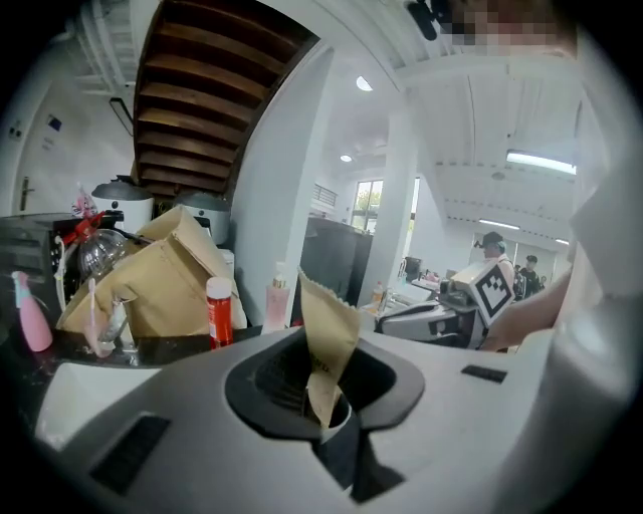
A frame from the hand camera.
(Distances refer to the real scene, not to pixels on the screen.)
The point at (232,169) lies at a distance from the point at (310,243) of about 1.64 metres.
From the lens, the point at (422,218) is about 5.02 metres away.
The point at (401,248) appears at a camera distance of 1.25 metres.
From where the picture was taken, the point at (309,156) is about 0.72 metres away.
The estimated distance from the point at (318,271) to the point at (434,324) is 0.90 metres.
